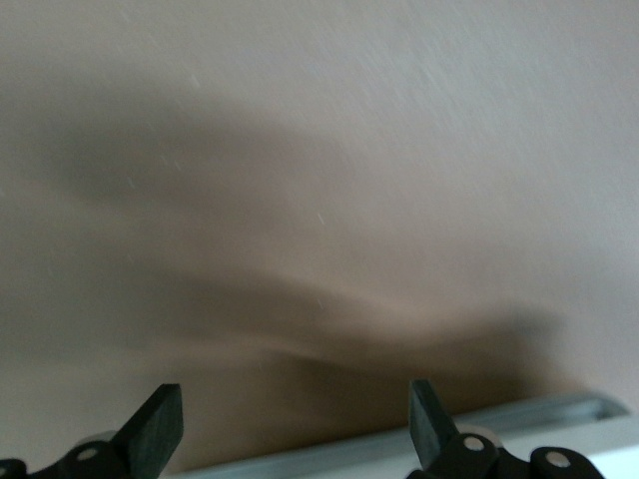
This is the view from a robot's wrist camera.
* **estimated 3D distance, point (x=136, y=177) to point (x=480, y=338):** 19.3cm
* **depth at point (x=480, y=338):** 21.3cm
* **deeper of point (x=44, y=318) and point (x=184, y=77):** Point (x=44, y=318)
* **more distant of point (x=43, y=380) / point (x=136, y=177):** Point (x=43, y=380)
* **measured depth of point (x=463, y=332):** 21.0cm
